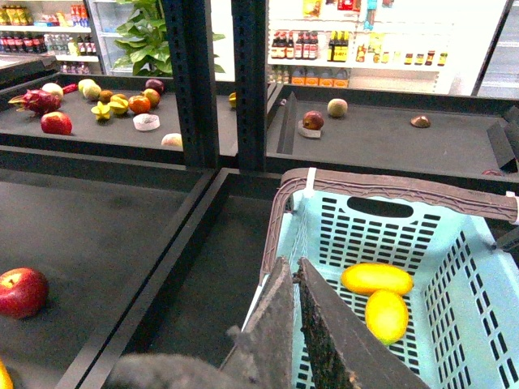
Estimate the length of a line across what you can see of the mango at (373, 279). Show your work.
Actual span: about 11.8 cm
Endpoints: (340, 279), (412, 279)
Span in pixels = 412 - 340 = 72 px
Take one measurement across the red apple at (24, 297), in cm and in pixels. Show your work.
Actual span: about 8.4 cm
Endpoints: (24, 267), (24, 318)
Span in pixels = 318 - 267 = 51 px
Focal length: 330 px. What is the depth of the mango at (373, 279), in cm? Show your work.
Distance from the camera = focal length * actual span / span in pixels = 330 * 11.8 / 72 = 54.1 cm
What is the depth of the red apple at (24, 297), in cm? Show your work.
Distance from the camera = focal length * actual span / span in pixels = 330 * 8.4 / 51 = 54.4 cm
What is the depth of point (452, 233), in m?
0.509
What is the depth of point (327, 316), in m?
0.075
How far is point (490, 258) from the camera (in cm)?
40.5
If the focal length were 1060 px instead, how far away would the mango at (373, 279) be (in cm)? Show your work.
Distance from the camera = focal length * actual span / span in pixels = 1060 * 11.8 / 72 = 173.7 cm
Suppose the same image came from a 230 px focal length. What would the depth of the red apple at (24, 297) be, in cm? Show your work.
Distance from the camera = focal length * actual span / span in pixels = 230 * 8.4 / 51 = 37.9 cm
